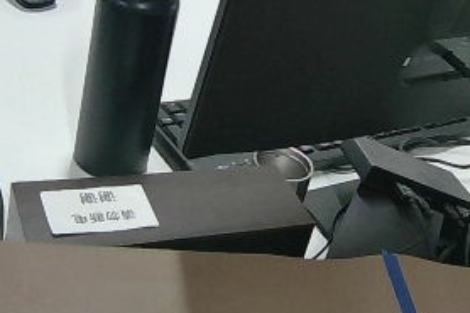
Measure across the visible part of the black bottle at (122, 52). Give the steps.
True size ≈ 6.6 cm
Opposite edges: (91, 46), (167, 61)
Apparent size = sqrt((167 - 91)^2 + (61 - 46)^2) = 77 px
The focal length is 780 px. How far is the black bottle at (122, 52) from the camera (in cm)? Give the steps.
Depth = focal length * true size / apparent size = 780 * 6.6 / 77 = 66.9 cm
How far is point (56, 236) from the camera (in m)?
0.55
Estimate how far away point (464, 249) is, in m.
0.67
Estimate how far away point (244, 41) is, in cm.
51.1
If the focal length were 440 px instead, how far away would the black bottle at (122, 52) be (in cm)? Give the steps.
Depth = focal length * true size / apparent size = 440 * 6.6 / 77 = 37.7 cm
